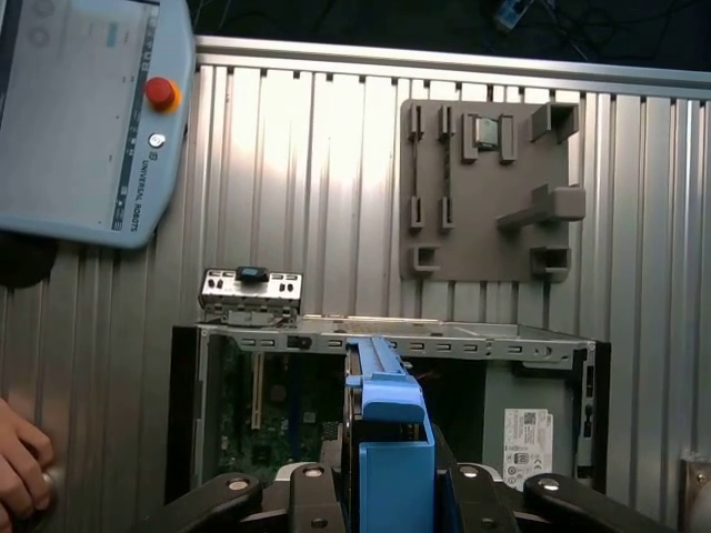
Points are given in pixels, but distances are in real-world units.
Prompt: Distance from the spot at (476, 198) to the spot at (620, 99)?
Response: Around 9.1 inches, point to point.

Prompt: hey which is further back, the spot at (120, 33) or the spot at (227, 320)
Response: The farther one is the spot at (120, 33).

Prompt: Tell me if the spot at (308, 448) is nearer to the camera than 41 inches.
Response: yes

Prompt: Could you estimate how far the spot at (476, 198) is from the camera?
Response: Around 20.8 inches.

